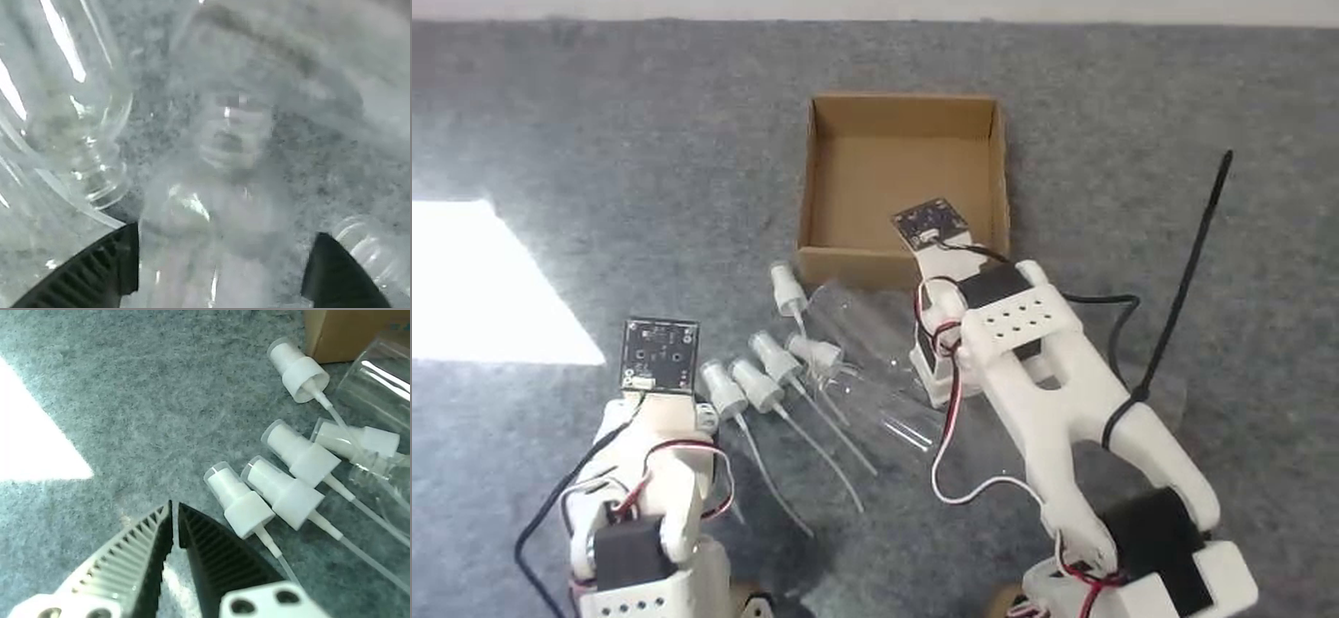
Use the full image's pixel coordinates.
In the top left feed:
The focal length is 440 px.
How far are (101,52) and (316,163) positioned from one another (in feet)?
0.254

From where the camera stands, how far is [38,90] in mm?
134

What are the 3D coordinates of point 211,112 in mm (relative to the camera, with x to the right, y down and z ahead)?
(2, -13, 139)

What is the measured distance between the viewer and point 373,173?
149 millimetres

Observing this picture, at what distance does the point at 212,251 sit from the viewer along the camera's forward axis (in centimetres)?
15.2

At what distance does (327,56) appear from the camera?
135mm

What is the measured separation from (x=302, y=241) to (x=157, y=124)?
0.066m

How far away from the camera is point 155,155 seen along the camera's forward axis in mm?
143

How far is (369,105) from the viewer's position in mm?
141

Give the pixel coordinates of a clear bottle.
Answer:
(199, 227)

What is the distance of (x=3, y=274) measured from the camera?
0.510 feet

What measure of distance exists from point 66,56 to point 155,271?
76 mm

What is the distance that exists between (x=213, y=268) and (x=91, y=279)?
0.059 metres

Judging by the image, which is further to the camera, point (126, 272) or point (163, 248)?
point (163, 248)

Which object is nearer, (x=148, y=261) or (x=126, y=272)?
(x=126, y=272)

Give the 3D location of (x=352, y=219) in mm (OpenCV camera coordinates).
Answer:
(51, 23, 155)

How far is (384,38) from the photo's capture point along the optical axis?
0.441 feet
